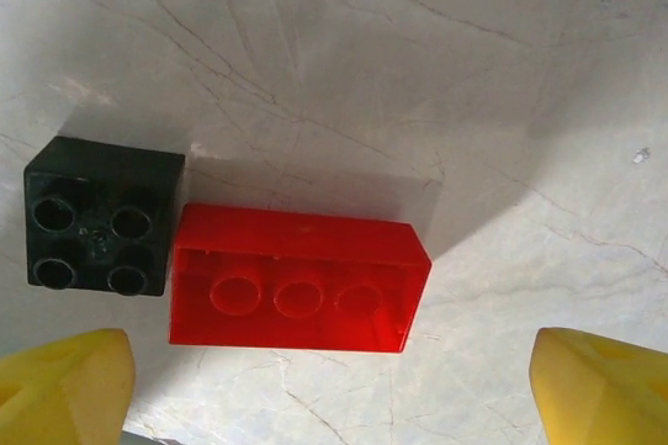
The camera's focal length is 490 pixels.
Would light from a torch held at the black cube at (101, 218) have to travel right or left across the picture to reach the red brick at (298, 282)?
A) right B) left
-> A)
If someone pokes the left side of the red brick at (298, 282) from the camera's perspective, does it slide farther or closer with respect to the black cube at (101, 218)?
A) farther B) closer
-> A)
